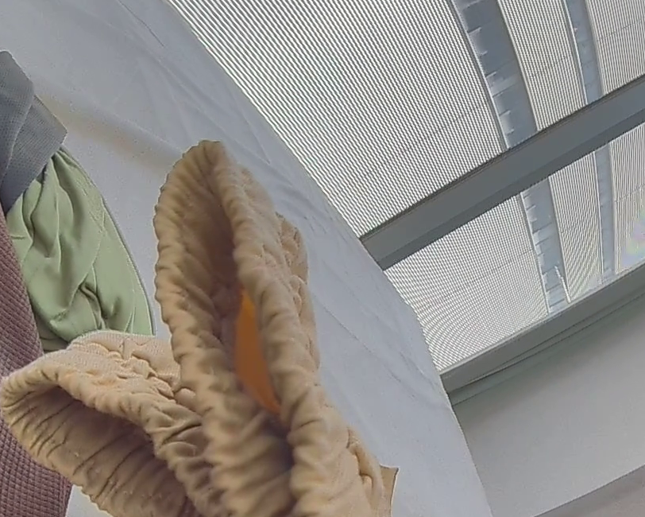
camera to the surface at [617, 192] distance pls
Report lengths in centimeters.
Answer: Maybe 168.6 centimeters.
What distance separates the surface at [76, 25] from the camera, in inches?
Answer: Estimated at 15.4 inches.
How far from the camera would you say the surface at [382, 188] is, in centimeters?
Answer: About 153.4 centimeters from the camera.
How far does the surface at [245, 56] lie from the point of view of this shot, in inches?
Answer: Close to 43.5 inches.
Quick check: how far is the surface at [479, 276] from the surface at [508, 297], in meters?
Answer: They're about 0.268 meters apart.
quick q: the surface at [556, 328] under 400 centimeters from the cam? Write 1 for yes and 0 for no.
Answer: 1
